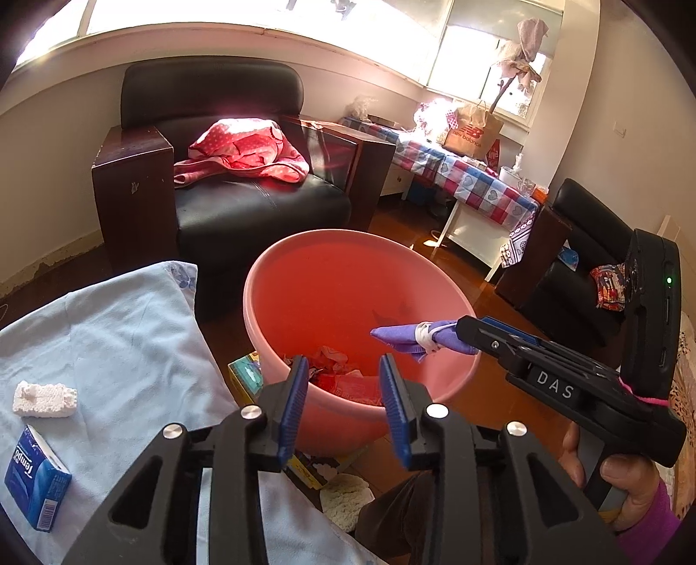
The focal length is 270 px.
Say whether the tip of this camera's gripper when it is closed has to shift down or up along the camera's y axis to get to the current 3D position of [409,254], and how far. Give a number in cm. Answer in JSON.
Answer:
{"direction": "up", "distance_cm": 8.5}

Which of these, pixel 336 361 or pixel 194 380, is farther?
pixel 336 361

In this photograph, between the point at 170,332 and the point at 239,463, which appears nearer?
the point at 239,463

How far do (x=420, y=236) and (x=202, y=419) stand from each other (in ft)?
5.224

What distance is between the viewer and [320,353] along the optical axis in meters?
0.411

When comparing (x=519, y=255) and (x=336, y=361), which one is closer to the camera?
(x=336, y=361)

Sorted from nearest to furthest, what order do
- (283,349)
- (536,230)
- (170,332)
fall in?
(170,332), (283,349), (536,230)

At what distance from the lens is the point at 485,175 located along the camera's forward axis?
1126 millimetres

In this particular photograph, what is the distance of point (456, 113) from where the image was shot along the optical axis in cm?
130.3

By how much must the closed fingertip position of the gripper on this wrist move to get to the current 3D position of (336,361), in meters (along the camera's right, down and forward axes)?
(-0.014, 0.068, 0.281)

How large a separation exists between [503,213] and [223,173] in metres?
1.256

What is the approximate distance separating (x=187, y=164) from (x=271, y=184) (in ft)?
0.926

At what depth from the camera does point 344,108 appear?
58.09 inches

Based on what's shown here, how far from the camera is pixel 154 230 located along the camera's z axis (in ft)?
1.530

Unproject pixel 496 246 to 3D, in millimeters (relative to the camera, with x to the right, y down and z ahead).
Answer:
(821, -269, 1285)

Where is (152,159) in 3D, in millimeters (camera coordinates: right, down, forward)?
(-377, -267, 370)

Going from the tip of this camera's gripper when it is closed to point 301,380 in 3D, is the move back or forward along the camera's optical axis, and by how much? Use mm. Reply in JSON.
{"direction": "back", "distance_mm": 32}

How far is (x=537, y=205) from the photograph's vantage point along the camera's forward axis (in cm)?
102.4

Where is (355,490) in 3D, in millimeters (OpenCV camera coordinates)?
(21, 421, 468)

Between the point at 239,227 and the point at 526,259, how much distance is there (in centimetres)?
125.8

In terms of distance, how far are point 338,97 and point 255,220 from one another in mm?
1304

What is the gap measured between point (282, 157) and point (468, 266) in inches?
46.03

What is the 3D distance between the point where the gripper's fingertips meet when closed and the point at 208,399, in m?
0.112

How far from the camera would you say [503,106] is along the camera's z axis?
1.370 m

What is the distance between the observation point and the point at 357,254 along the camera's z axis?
32.9 cm

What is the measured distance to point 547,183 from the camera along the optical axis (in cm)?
127.6

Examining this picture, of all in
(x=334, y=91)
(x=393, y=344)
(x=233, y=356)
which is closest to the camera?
(x=393, y=344)
